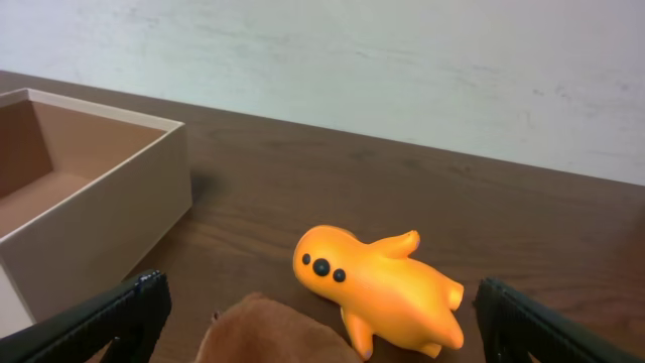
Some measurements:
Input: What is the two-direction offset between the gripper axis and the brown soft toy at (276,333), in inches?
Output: Move the gripper 1.0 inches to the left and 3.5 inches down.
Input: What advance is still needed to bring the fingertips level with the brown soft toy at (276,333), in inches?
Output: 2.5 inches or so.
